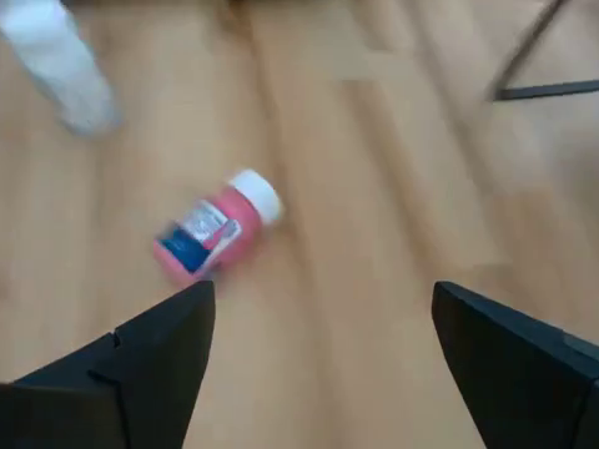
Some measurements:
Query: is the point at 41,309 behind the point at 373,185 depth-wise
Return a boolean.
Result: False
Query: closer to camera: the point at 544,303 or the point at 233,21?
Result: The point at 544,303, it seems.
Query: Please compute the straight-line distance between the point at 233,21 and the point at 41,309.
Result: Best guess: 28.3 cm.
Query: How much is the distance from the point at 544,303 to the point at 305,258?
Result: Estimated: 15.6 cm.
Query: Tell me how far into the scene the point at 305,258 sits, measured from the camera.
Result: Roughly 26.5 cm from the viewpoint.
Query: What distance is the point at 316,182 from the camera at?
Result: The point at 316,182 sits about 29.2 cm away.
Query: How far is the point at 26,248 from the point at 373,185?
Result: roughly 23.7 cm
